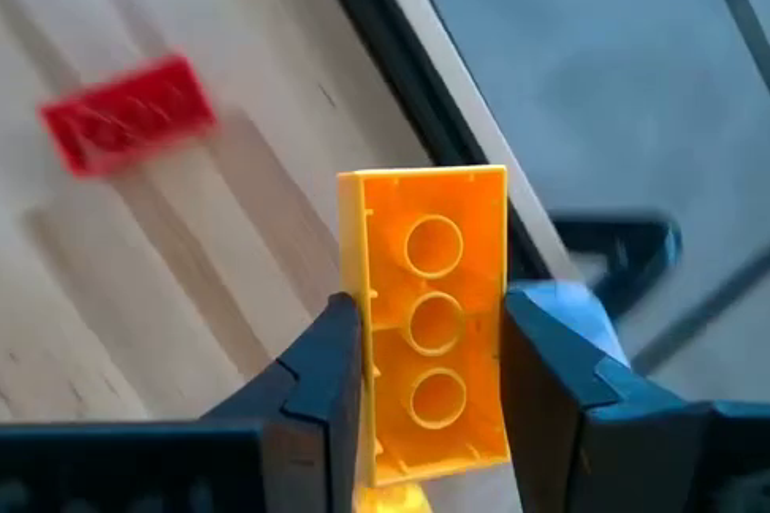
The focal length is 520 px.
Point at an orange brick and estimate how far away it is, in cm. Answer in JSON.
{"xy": [430, 315], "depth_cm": 10.0}
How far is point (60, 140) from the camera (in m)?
0.216
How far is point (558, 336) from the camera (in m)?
0.083
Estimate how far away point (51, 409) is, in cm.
23.3
